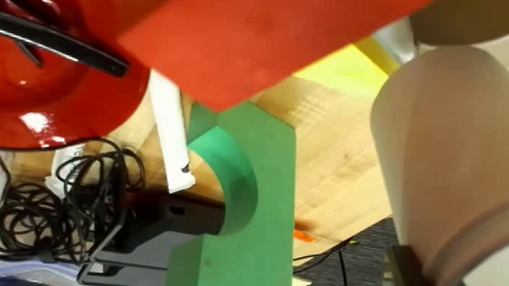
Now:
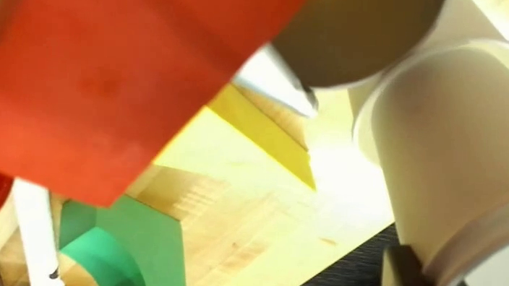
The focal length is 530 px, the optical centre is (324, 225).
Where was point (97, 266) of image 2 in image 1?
[218, 162]
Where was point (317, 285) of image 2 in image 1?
hidden
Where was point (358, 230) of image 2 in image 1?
hidden
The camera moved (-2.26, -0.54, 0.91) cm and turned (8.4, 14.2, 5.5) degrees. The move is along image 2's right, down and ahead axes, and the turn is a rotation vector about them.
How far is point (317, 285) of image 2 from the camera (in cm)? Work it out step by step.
In image 1: hidden, so can't triangulate
Estimated depth ≈ 275.7 cm
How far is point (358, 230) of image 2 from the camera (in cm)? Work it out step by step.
In image 1: hidden, so can't triangulate
Estimated depth ≈ 45.7 cm
